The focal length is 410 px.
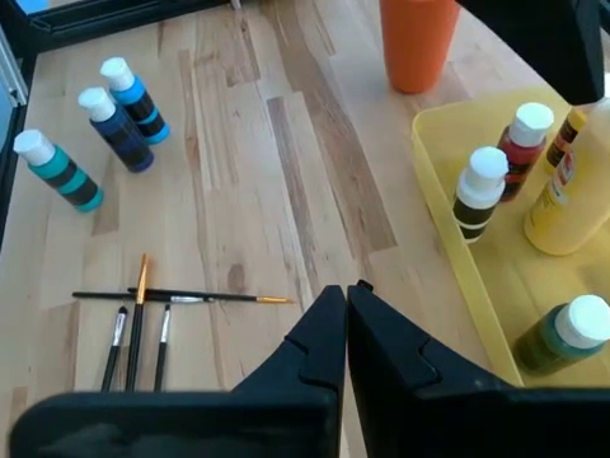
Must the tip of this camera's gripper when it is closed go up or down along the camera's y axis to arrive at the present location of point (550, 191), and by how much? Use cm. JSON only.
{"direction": "up", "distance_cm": 4.7}

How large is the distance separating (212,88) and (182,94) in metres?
0.040

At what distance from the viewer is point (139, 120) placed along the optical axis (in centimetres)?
45.2

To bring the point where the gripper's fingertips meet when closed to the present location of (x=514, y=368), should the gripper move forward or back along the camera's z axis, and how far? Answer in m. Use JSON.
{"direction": "forward", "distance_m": 0.152}

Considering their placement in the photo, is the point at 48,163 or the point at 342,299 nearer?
the point at 342,299

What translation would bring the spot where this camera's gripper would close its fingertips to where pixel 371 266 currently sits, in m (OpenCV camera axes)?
(0.049, 0.016, 0.265)

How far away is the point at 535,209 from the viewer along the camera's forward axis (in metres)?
0.338

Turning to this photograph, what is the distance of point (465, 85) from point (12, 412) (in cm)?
55.2

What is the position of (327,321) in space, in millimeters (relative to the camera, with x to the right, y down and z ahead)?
(4, 18, 80)

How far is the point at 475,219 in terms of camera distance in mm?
330

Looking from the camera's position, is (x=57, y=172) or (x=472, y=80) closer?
(x=57, y=172)

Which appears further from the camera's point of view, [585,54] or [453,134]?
[453,134]

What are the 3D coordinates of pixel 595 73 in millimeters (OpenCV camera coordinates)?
(98, -52, 136)

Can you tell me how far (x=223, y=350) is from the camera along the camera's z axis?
13.97 inches

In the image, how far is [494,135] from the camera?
0.402m

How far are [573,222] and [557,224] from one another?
0.043 ft

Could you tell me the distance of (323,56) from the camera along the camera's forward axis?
523 mm

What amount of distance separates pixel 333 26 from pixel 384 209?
11.68 inches

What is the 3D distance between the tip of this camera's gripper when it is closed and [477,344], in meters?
0.262

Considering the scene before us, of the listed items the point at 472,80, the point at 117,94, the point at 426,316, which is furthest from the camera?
the point at 472,80

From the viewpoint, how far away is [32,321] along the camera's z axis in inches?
15.58

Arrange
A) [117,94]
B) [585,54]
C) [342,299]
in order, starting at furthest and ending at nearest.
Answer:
[117,94], [585,54], [342,299]

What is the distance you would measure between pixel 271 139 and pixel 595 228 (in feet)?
1.048

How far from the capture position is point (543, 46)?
0.138 metres

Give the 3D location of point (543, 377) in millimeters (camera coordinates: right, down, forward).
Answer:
(180, 112, 306)

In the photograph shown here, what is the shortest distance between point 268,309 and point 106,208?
225 mm

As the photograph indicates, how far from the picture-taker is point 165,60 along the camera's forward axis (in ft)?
1.853
